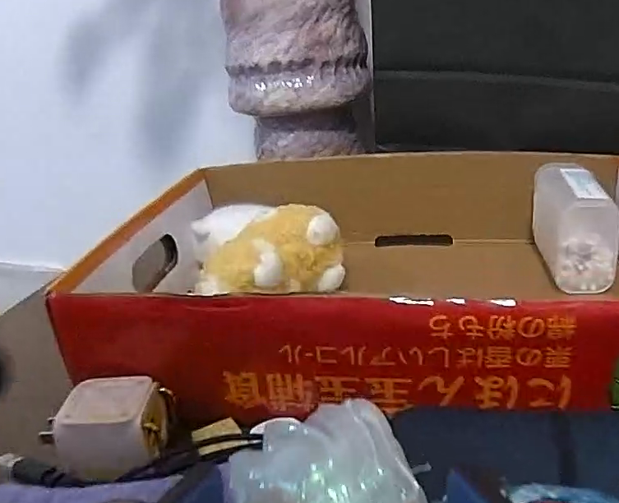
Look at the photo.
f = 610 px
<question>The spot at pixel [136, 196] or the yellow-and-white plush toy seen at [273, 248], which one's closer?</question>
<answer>The yellow-and-white plush toy seen at [273, 248].</answer>
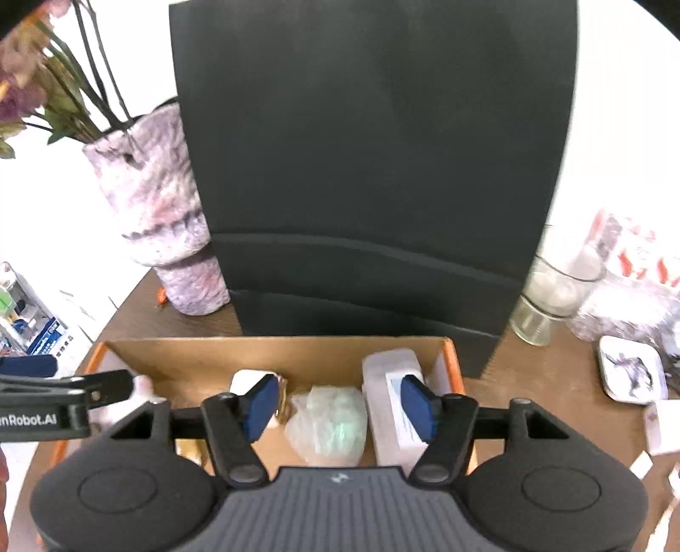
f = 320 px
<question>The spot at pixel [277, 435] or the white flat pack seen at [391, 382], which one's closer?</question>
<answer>The white flat pack seen at [391, 382].</answer>
